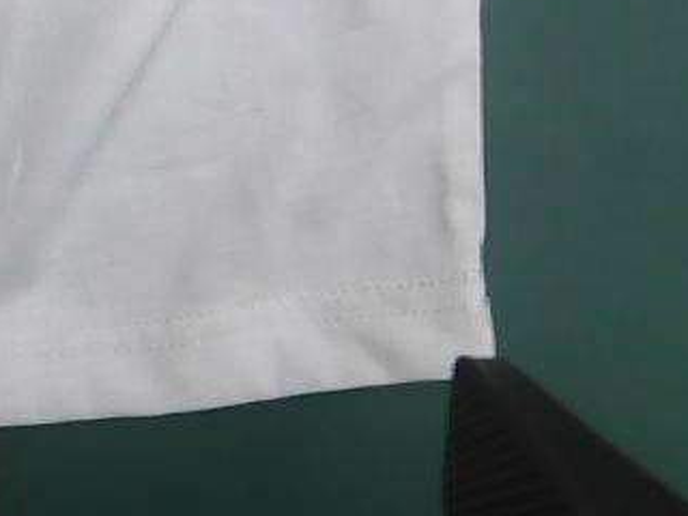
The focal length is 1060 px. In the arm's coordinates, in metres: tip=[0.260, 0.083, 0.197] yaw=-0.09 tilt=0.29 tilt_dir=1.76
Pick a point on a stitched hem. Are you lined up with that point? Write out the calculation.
Stitched hem: pixel (222, 314)
Where the gripper would land: (243, 260)
Offset right in the image ≈ -0.005 m
Offset up in the image ≈ -0.012 m
Image right, in the arm's axes = (cos(yaw), sin(yaw)) = (cos(-0.09), sin(-0.09)) = (0.996, -0.090)
Image up, in the arm's axes = (-sin(yaw), cos(yaw)) = (0.090, 0.996)
Move = offset right × image right + offset up × image up = -0.005 × (0.996, -0.090) + (-0.012) × (0.090, 0.996) = (-0.006, -0.012) m
New position = tip + move = (0.260, 0.083) + (-0.006, -0.012) = (0.254, 0.071) m
Distance to move = √((-0.006)² + (-0.012)²) = 0.013 m
Lined up (within 0.02 m)? 0.013 < 0.02, so yes
